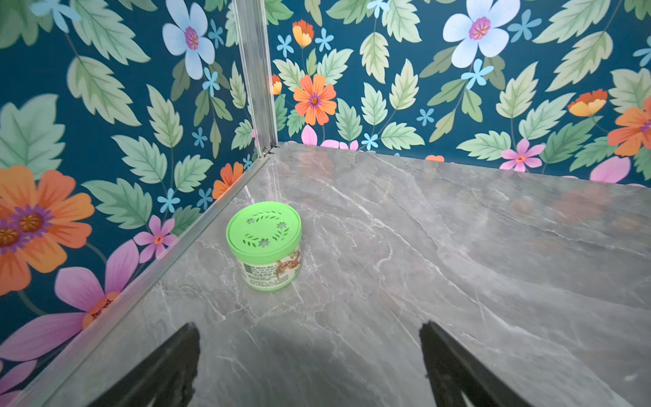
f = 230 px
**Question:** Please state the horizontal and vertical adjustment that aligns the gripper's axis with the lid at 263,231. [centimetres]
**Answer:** Left by 5.2 centimetres; down by 3.1 centimetres

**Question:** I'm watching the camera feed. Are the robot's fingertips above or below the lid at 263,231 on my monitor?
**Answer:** Below

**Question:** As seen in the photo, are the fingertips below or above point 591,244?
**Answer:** Below

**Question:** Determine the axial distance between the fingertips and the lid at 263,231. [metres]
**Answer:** 0.118 metres

